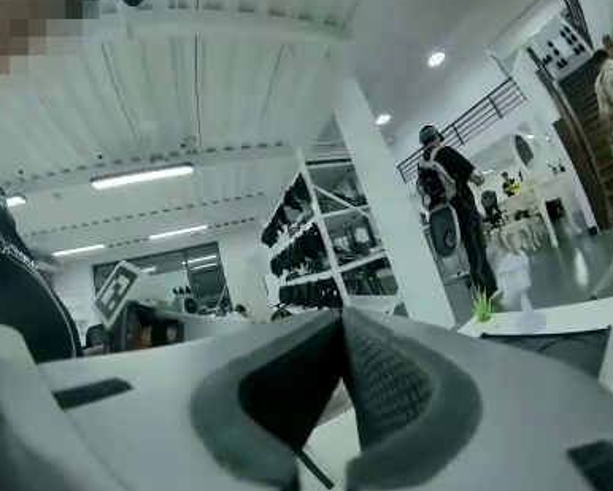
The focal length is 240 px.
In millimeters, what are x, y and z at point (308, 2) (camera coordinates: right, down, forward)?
(-50, -1760, 1216)

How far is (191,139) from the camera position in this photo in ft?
8.41

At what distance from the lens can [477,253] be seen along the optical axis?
1.72 meters

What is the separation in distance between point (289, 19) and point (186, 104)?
4.207 feet

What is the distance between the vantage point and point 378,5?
1.15 metres

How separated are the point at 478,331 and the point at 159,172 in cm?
297.3

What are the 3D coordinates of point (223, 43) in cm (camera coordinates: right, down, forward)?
(-71.9, -152.1, 144.2)

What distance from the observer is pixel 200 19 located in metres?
1.10

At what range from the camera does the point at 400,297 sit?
1.80m

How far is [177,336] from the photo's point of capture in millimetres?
195

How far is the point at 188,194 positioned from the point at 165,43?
283.6cm

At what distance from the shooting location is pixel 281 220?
2.56 metres

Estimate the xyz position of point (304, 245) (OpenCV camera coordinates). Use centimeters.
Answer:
(-2.1, 0.2, 199.6)

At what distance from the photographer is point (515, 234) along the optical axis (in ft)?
7.80

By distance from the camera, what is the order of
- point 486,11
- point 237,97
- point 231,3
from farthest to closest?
point 486,11 → point 237,97 → point 231,3

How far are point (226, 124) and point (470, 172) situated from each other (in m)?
2.60

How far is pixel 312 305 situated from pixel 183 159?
2386 millimetres

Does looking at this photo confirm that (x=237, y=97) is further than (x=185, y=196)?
No

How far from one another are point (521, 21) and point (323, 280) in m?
7.58

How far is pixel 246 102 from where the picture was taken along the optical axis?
2.22 m

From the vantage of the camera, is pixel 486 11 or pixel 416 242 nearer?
pixel 416 242

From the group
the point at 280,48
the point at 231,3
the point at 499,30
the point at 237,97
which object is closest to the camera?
the point at 231,3

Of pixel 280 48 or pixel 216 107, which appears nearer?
pixel 280 48
